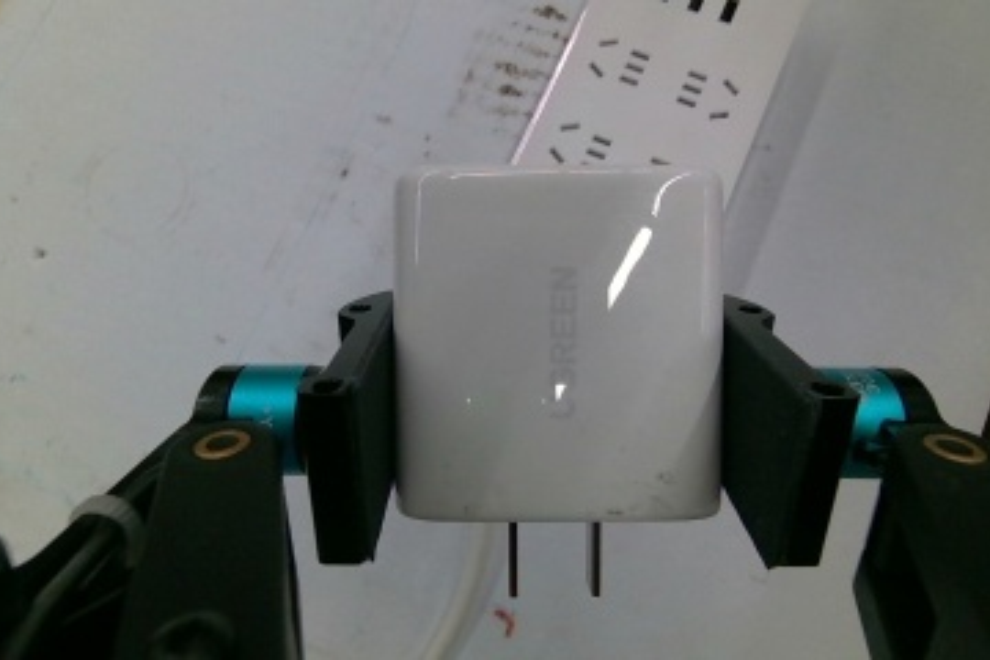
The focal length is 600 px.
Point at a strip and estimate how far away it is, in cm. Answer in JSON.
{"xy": [680, 70], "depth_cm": 24.7}
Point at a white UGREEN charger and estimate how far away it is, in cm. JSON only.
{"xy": [554, 342], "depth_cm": 8.6}
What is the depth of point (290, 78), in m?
0.289
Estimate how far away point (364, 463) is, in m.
0.079
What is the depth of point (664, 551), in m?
0.239
